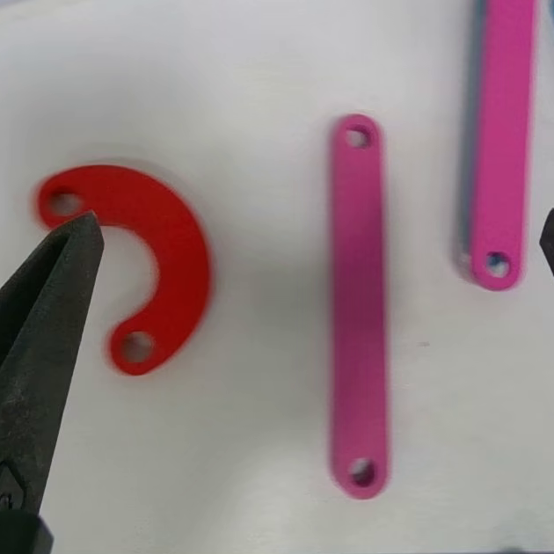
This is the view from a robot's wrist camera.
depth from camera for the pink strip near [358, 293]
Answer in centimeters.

19.0 centimeters

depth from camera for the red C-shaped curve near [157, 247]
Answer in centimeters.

18.3 centimeters

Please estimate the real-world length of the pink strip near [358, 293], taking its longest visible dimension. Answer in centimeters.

12.8 centimeters

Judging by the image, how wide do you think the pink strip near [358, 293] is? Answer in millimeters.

19 millimeters

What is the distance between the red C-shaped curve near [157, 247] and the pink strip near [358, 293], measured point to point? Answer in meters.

0.067 meters

